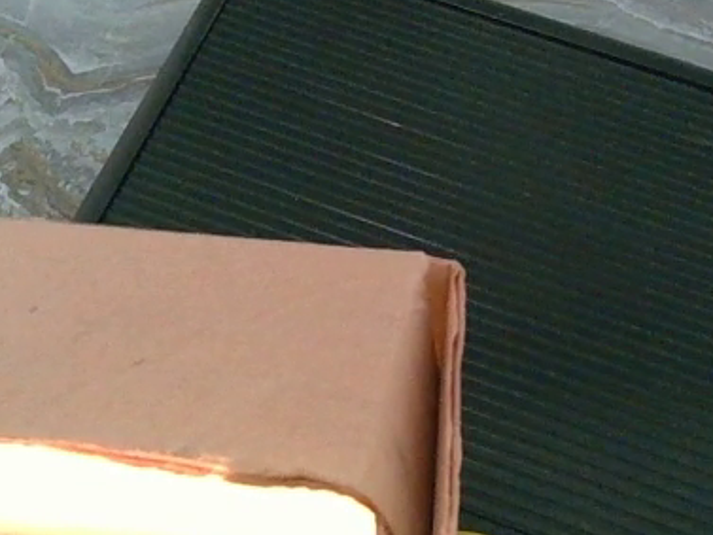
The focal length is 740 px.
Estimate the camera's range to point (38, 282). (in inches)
3.4 in
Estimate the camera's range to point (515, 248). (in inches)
9.8 in
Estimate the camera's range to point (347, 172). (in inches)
10.3 in
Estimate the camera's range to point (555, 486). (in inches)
8.6 in
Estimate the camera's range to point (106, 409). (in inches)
2.8 in
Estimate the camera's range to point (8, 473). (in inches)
4.7 in
